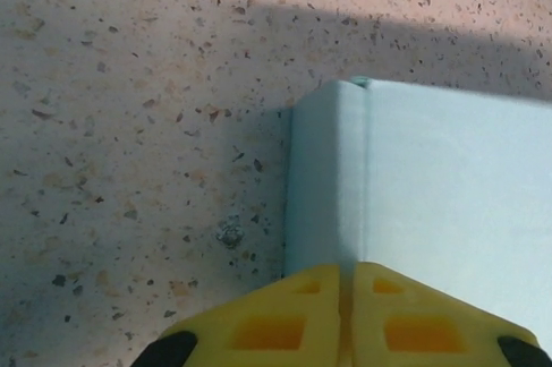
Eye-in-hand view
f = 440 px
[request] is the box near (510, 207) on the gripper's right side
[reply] yes
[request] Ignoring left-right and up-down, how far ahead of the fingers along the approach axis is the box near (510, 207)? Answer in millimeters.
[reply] 25
